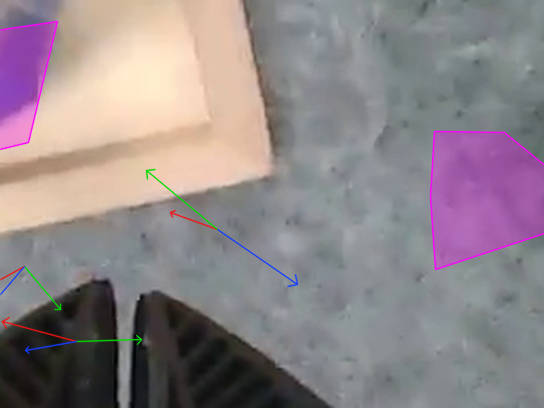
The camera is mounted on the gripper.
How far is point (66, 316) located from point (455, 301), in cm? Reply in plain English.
Point (66, 316) and point (455, 301) sit about 11.4 centimeters from each other.
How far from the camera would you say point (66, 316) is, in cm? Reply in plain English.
The estimated depth of point (66, 316) from the camera is 12.0 centimeters.
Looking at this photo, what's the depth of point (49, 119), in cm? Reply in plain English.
In this image, the depth of point (49, 119) is roughly 18.6 centimeters.
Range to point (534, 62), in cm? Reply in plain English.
The camera's distance to point (534, 62) comes out to 18.8 centimeters.
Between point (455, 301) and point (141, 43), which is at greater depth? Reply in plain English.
In this photo, of point (455, 301) and point (141, 43), the more distant one is point (455, 301).
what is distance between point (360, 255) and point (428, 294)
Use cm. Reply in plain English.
The distance from point (360, 255) to point (428, 294) is 1.8 centimeters.
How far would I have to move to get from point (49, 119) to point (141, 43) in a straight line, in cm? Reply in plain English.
A string stretched from point (49, 119) to point (141, 43) would measure 2.4 centimeters.
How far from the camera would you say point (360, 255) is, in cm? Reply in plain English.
Point (360, 255) is at a depth of 20.6 centimeters.
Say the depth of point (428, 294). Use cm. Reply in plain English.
The camera's distance to point (428, 294) comes out to 21.2 centimeters.
